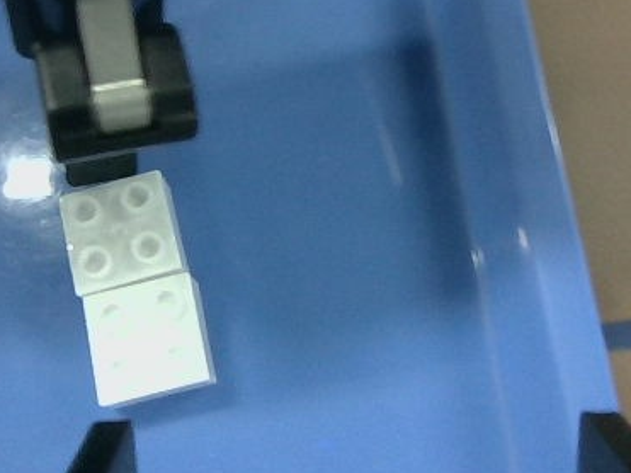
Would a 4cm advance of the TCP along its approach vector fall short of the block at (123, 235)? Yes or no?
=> Yes.
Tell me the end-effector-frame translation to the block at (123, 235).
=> Left: 62mm, up: 26mm, forward: 75mm.
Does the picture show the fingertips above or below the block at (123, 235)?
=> Below.
